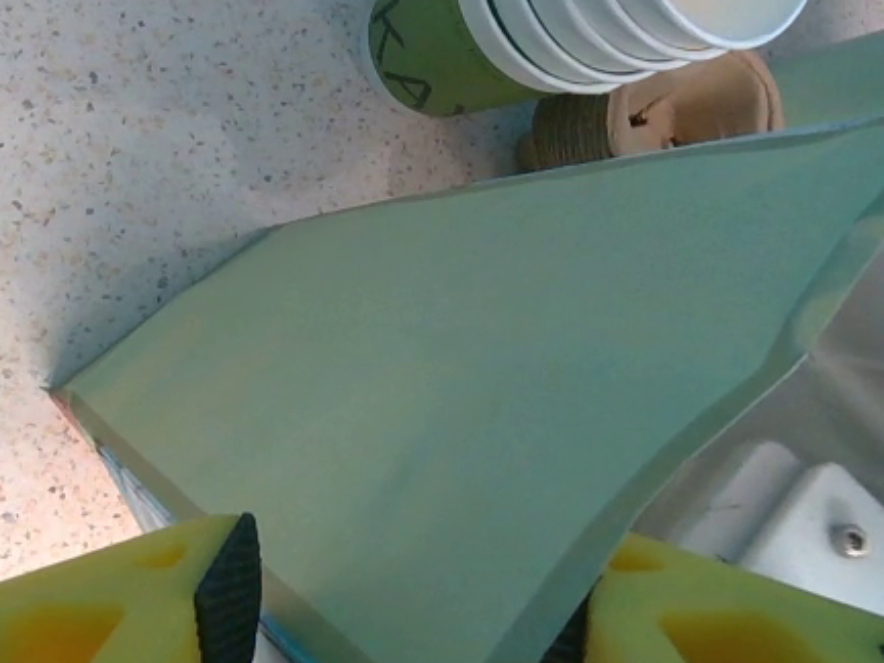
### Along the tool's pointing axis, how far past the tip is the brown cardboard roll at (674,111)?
Approx. 30.2 cm

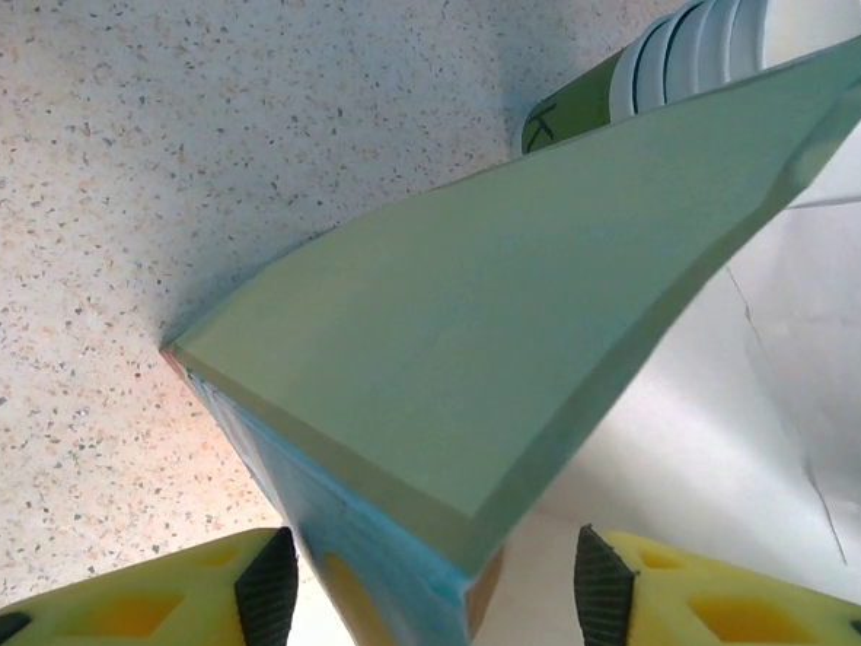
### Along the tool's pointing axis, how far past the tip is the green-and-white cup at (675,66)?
Approx. 21.6 cm

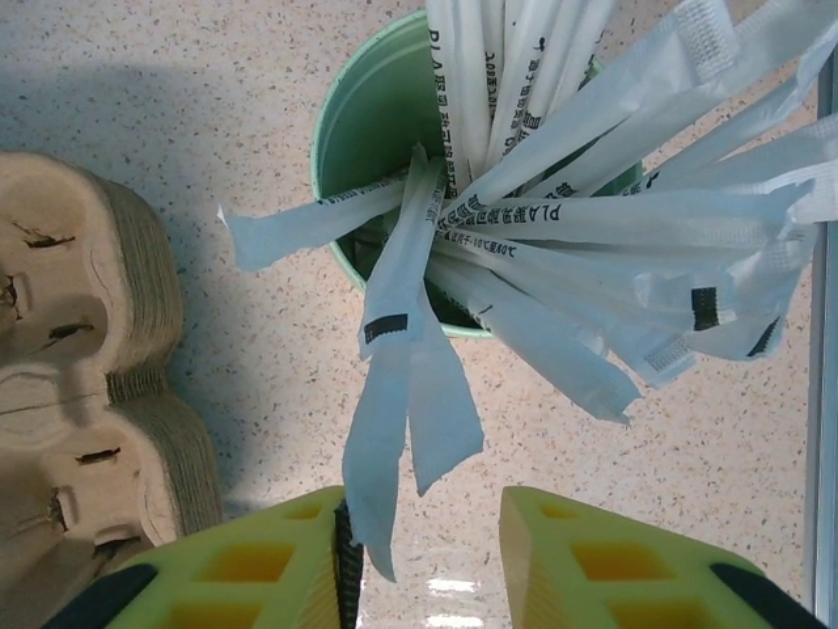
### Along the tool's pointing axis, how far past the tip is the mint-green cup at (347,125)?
Approx. 12.1 cm

